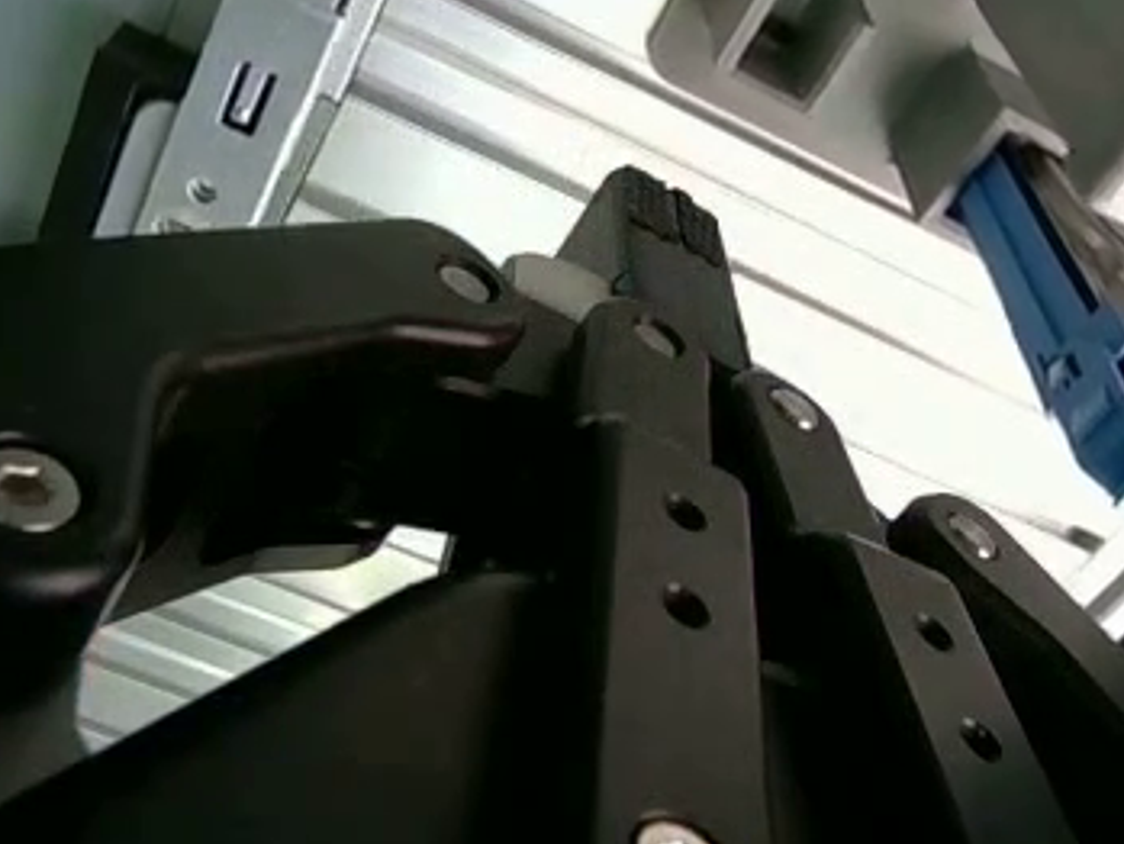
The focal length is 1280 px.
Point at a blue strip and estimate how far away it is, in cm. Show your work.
Pixel: (1074, 336)
Endpoints: (1025, 351), (1105, 310)
Size in the image = sqrt((1105 - 1025)^2 + (351 - 310)^2) = 90 px
True size ≈ 1.9 cm
Depth = focal length * true size / size in the image = 1280 * 1.9 / 90 = 27.0 cm
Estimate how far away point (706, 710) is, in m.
0.077
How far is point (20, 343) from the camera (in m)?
0.082
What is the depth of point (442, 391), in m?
0.111
